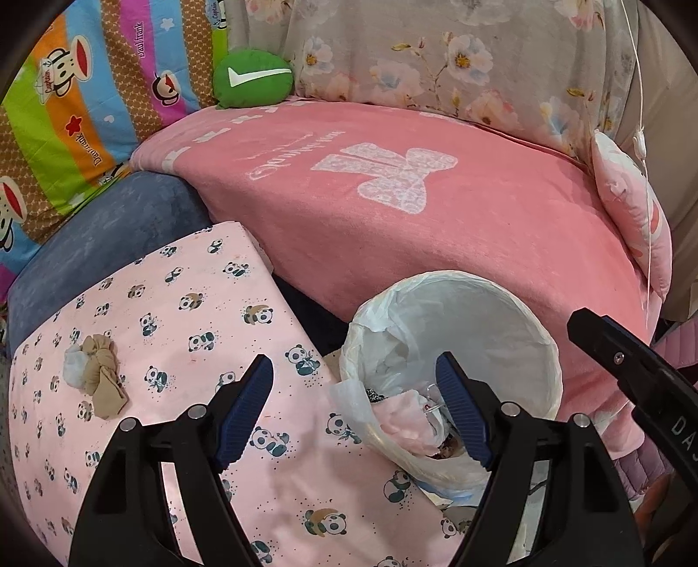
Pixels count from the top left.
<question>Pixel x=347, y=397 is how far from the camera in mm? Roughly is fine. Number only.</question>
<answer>215</answer>
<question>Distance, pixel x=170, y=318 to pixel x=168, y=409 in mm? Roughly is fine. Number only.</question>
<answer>121</answer>
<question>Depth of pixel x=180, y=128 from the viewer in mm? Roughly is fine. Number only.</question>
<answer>691</answer>
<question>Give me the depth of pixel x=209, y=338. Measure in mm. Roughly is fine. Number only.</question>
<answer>269</answer>
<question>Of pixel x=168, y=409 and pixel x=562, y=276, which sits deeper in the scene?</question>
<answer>pixel x=562, y=276</answer>
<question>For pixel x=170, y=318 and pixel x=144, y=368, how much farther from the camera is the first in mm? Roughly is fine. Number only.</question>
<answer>49</answer>
